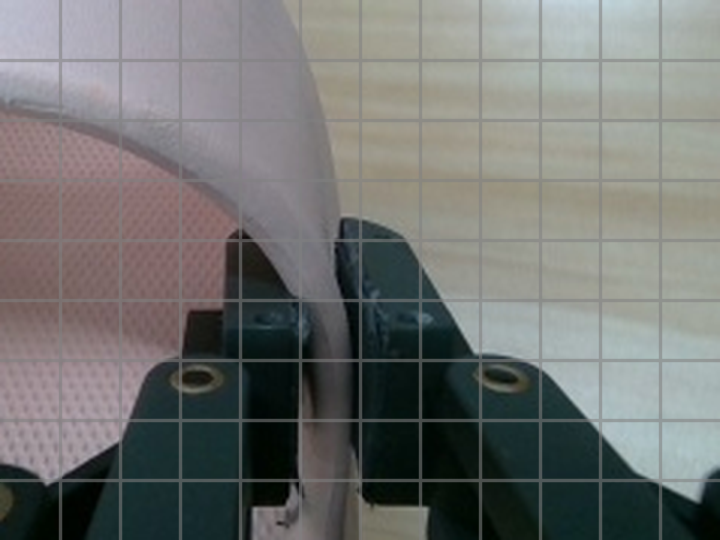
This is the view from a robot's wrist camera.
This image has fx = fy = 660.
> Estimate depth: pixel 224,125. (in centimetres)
~8.1 centimeters
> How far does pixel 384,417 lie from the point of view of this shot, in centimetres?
~8.2 centimeters
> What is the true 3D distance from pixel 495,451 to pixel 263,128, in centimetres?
~5.0 centimeters
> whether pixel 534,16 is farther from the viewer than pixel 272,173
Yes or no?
yes
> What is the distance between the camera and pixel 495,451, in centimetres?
~6.5 centimeters
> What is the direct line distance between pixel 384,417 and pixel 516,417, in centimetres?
~1.8 centimeters
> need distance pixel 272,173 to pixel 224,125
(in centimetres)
~0.9 centimeters
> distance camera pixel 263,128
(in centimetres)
~8.8 centimeters
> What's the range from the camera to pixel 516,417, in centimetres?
~7.0 centimeters
